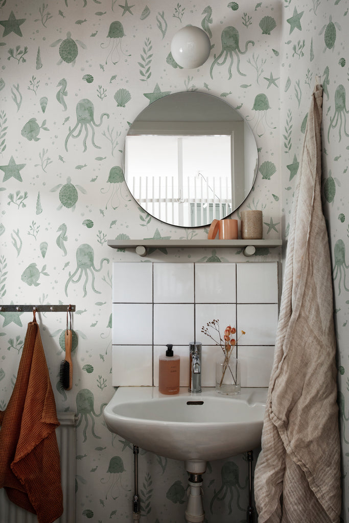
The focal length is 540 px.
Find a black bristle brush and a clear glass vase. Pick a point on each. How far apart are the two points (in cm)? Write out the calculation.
Black bristle brush: pixel (67, 361), depth ≈ 201.8 cm
Clear glass vase: pixel (228, 376), depth ≈ 195.5 cm
Gap in the image plane ≈ 59.5 cm
Depth gap = 201.8 - 195.5 = 6.3 cm
Distance = √(gap in the image plane² + depth gap²) = √(59.5² + 6.3²) = 59.8 cm
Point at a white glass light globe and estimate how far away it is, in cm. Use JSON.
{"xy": [190, 47], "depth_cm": 193.0}
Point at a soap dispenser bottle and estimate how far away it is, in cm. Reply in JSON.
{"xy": [169, 372], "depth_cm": 190.8}
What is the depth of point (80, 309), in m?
2.054
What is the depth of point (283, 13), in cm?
203.3
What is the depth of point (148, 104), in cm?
207.2
